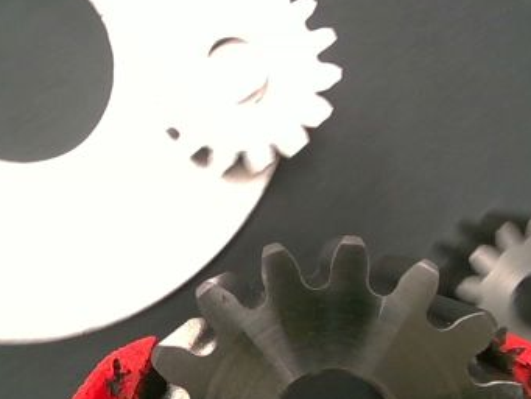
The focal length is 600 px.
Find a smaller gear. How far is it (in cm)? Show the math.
Position in the image: (257, 109)
Edges: (176, 139), (324, 62)
Apparent size = sqrt((324 - 176)^2 + (139 - 62)^2) = 167 px
Physical size ≈ 3.7 cm
Depth = focal length * physical size / apparent size = 600 * 3.7 / 167 = 13.3 cm
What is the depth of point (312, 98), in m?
0.13
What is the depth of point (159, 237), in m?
0.15
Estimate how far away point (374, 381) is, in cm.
7.5
